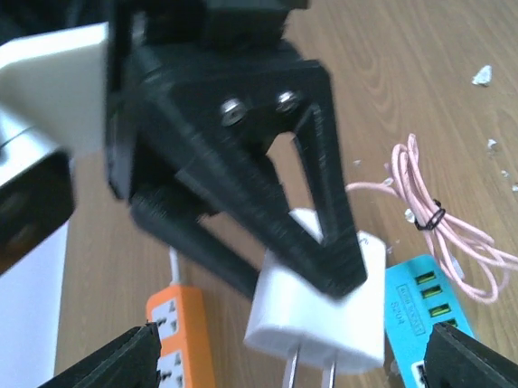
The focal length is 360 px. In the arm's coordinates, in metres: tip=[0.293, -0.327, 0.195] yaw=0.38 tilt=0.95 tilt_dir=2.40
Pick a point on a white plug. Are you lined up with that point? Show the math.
White plug: pixel (300, 326)
Going straight down, the gripper lands at: (305, 347)
Error right in the image ~ 0.001 m
Error up in the image ~ 0.005 m
Image right, in the arm's axes = (cos(yaw), sin(yaw)) = (cos(0.38), sin(0.38)) = (0.929, 0.371)
Image up, in the arm's axes = (-sin(yaw), cos(yaw)) = (-0.371, 0.929)
Move = error right * image right + error up * image up = 0.001 * (0.929, 0.371) + 0.005 * (-0.371, 0.929) = (-0.001, 0.005) m
Target = tip + move = (0.293, -0.327) + (-0.001, 0.005) = (0.292, -0.322) m
Distance to move = sqrt((-0.001)**2 + 0.005**2) = 0.005 m
Lined up (within 0.02 m)? 0.005 < 0.02, so yes
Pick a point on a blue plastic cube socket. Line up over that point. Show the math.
Blue plastic cube socket: pixel (419, 288)
Going straight down, the gripper lands at: (305, 347)
Error right in the image ~ 0.004 m
Error up in the image ~ 0.038 m
Image right, in the arm's axes = (cos(yaw), sin(yaw)) = (cos(0.38), sin(0.38)) = (0.929, 0.371)
Image up, in the arm's axes = (-sin(yaw), cos(yaw)) = (-0.371, 0.929)
Move = error right * image right + error up * image up = 0.004 * (0.929, 0.371) + 0.038 * (-0.371, 0.929) = (-0.010, 0.037) m
Target = tip + move = (0.293, -0.327) + (-0.010, 0.037) = (0.283, -0.290) m
Distance to move = sqrt((-0.010)**2 + 0.037**2) = 0.038 m
Lined up before moving (within 0.02 m)? 0.038 >= 0.02, so no
